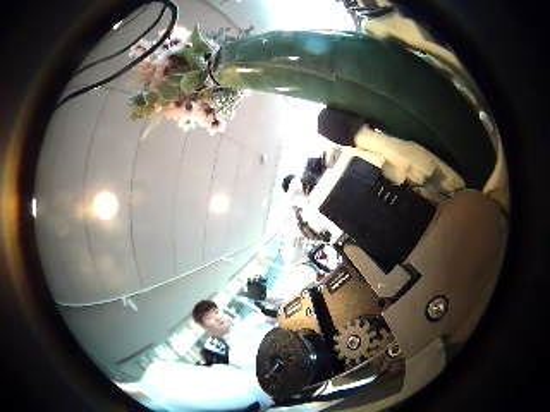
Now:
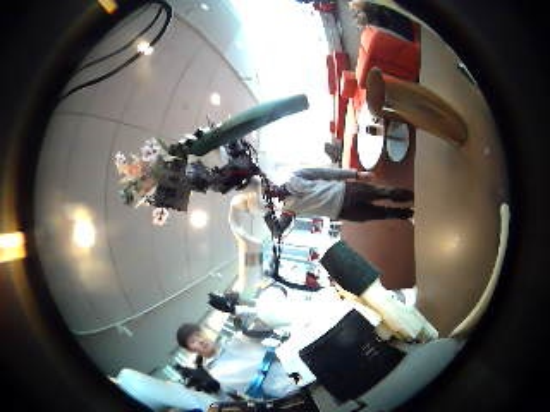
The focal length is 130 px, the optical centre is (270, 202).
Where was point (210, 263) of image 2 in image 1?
[224, 248]
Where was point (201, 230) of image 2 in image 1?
[221, 217]
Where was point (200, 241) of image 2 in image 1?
[218, 226]
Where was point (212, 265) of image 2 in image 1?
[225, 250]
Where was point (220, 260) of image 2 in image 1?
[234, 246]
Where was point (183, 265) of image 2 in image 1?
[199, 246]
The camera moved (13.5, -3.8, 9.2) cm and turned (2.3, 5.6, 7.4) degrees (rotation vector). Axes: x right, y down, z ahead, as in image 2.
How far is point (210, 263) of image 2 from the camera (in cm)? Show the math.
In image 1: (224, 248)
Lens distortion: too large to triangulate
Estimated depth ≈ 226.4 cm
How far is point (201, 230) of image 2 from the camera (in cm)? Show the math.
In image 1: (221, 217)
Lens distortion: too large to triangulate
Estimated depth ≈ 204.9 cm
